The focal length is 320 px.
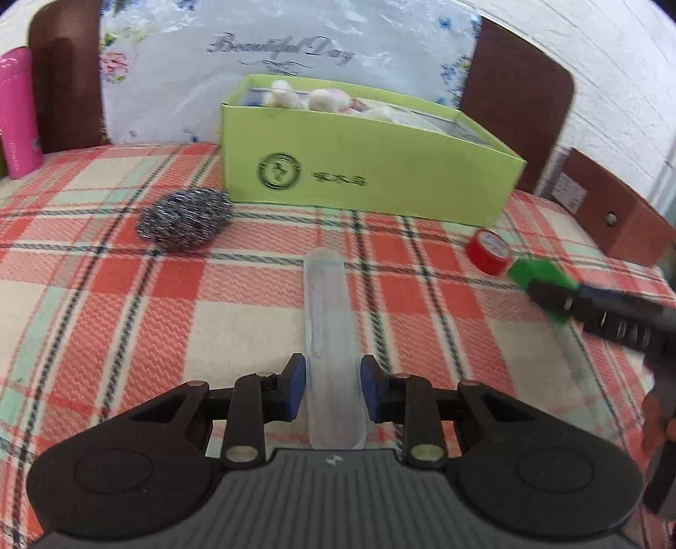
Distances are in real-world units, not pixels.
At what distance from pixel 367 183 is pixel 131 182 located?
0.23m

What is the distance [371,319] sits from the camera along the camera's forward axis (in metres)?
0.20

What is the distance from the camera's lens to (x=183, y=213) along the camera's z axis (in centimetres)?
18.4

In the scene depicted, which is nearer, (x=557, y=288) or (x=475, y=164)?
(x=557, y=288)

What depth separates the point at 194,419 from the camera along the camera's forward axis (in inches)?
2.90

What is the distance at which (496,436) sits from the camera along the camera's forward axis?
0.199 ft

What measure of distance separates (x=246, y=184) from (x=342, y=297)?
13.3 cm

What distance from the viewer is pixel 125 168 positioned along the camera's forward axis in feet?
0.91

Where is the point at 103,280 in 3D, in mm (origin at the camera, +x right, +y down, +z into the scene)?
(-160, -4, 176)

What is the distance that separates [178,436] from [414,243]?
0.24 metres

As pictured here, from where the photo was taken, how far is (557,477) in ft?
0.14

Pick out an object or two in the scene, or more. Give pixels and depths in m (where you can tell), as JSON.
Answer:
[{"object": "red tape roll", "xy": [490, 248], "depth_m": 0.260}, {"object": "clear plastic case", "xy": [331, 333]}, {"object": "pink bottle", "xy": [17, 114]}, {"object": "lime-green open box", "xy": [367, 169], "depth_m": 0.250}, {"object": "steel wool scourer", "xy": [184, 220], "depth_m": 0.184}]

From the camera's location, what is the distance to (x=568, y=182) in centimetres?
42.3

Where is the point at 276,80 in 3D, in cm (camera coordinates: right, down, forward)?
(-6.7, -24.3, 30.8)

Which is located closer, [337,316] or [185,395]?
[185,395]

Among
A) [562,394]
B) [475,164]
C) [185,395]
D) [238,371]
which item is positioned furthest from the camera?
[475,164]

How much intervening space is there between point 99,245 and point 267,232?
14.0 cm

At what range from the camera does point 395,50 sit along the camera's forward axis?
0.30 metres
